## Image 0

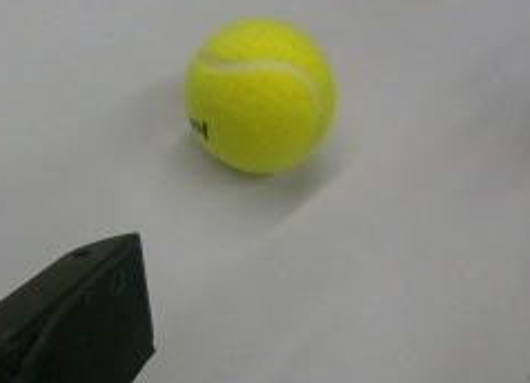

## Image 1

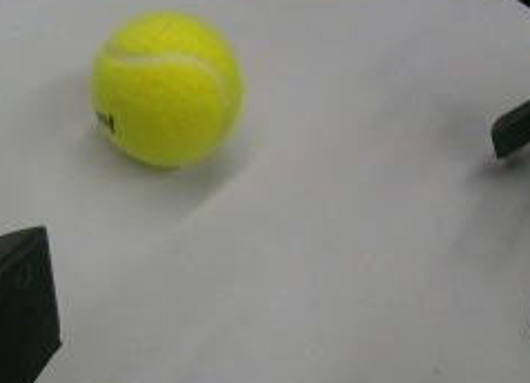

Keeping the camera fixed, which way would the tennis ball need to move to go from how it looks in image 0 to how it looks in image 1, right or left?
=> left
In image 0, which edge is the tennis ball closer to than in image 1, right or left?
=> right
